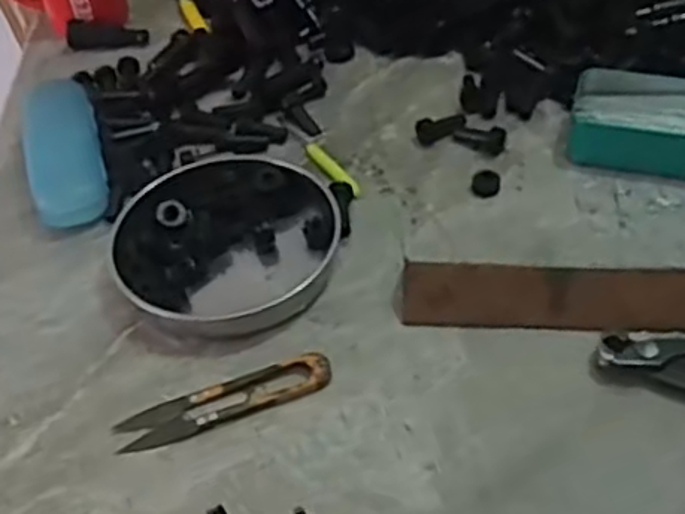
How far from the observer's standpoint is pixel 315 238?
0.557 meters

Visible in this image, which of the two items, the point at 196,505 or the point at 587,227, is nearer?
the point at 196,505

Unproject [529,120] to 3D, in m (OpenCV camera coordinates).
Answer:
(0.141, -0.103, 0.647)

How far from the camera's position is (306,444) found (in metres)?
0.459

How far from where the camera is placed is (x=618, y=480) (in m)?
0.423

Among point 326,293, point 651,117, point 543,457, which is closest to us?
point 543,457

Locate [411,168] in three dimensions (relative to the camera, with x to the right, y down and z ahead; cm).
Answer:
(4.9, -6.4, 61.6)

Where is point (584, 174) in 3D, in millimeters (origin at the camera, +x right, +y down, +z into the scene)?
(169, -58, 595)

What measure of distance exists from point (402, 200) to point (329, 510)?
0.234 m

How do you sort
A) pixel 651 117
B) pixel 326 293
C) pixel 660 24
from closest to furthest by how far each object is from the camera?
1. pixel 326 293
2. pixel 651 117
3. pixel 660 24

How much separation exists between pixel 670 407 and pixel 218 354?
0.836ft

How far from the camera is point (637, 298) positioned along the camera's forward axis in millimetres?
488

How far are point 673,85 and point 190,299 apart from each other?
1.220ft

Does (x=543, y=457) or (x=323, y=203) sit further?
(x=323, y=203)

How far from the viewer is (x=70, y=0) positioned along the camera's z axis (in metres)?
0.756

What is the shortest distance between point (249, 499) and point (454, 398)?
0.121m

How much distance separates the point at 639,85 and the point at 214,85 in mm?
329

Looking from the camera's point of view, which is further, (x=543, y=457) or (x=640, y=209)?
(x=640, y=209)

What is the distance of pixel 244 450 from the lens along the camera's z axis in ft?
1.505

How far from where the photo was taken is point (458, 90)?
2.198ft

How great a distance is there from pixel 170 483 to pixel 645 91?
1.390 ft

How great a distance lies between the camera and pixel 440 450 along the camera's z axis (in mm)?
448

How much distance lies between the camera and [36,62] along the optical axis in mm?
768
